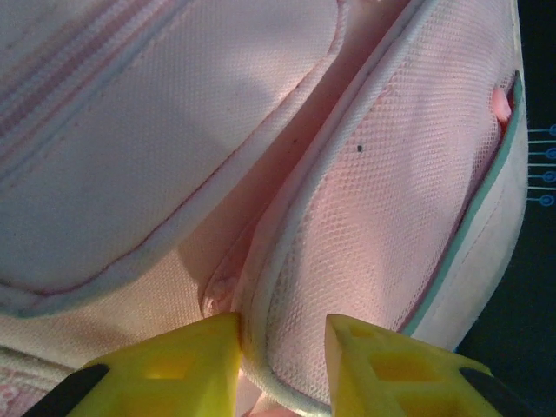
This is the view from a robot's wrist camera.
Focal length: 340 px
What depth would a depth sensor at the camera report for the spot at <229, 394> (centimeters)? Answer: about 7.7 cm
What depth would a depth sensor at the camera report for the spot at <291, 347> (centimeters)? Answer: about 9.7 cm
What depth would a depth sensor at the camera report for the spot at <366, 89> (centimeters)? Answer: about 10.2 cm
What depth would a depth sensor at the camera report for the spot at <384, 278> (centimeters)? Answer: about 13.2 cm
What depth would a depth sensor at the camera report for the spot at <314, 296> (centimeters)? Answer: about 10.3 cm
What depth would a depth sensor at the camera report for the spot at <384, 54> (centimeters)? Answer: about 10.6 cm
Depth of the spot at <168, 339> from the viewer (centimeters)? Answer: about 7.4 cm
